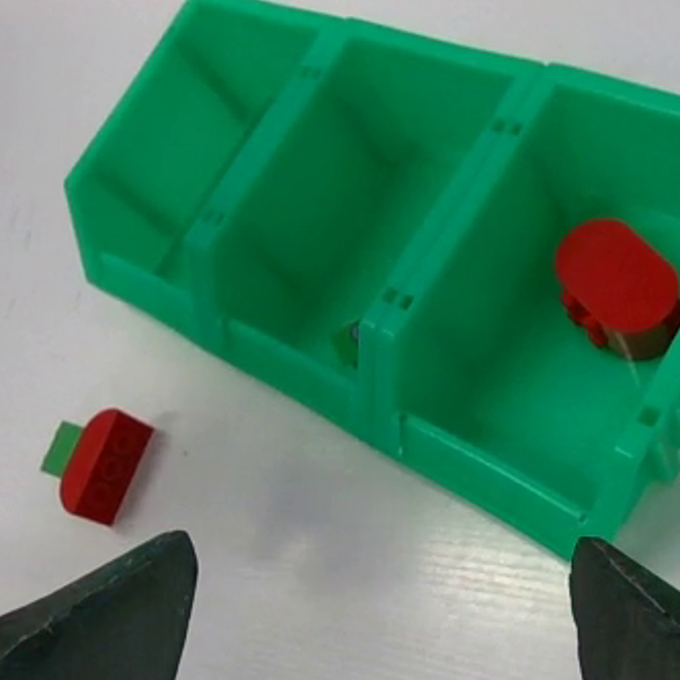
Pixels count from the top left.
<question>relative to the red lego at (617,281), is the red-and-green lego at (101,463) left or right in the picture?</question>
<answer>left</answer>
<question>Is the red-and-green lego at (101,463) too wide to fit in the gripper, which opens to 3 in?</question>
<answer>no</answer>
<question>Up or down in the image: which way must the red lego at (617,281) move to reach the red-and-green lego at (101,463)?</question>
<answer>down</answer>
